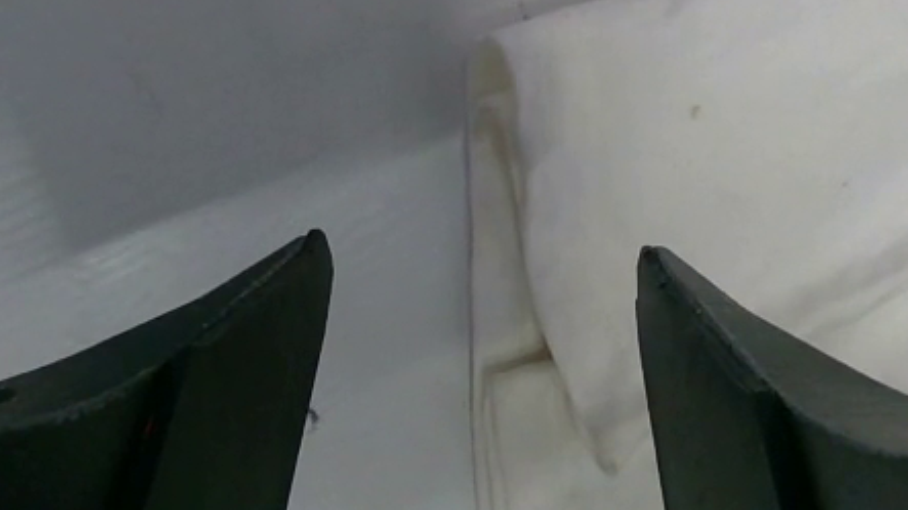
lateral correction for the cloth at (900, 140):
right
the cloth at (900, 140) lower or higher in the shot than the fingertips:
higher
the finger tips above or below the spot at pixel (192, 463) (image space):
above
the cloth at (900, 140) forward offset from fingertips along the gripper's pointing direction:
8 cm
